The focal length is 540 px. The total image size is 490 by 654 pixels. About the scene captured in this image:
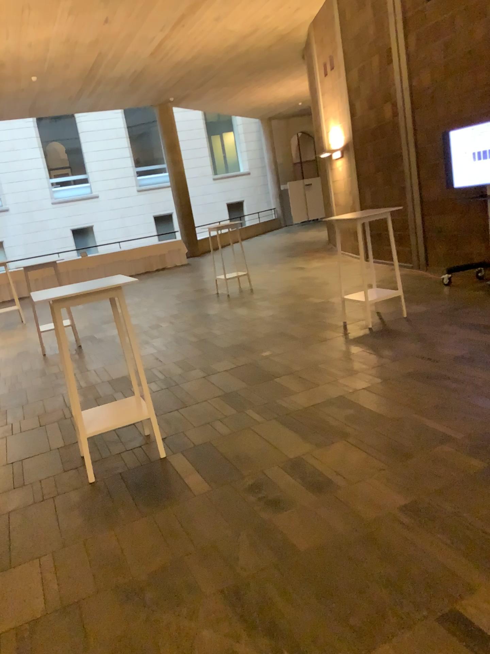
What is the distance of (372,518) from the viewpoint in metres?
2.49

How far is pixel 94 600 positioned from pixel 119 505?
0.74 m

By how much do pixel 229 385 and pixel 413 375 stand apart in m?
1.50

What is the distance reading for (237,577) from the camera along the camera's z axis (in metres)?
2.26

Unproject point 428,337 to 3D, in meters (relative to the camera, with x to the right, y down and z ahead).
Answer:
(1.69, 0.16, 4.93)

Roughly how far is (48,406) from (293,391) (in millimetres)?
2173

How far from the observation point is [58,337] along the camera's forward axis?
3.25 meters

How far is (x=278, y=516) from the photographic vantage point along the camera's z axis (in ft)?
8.66

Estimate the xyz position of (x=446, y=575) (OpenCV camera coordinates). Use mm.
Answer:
(779, 979, 2080)

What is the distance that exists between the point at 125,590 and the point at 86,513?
0.76 meters

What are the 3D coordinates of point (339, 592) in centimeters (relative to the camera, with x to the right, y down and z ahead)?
(37, 105, 208)

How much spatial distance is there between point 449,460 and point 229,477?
1203mm

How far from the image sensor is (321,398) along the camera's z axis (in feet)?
13.2

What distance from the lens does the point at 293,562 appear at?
2.30 metres

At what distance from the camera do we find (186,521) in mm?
2736

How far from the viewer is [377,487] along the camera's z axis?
8.96ft

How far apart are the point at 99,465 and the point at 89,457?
138 mm

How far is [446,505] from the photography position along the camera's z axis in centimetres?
249
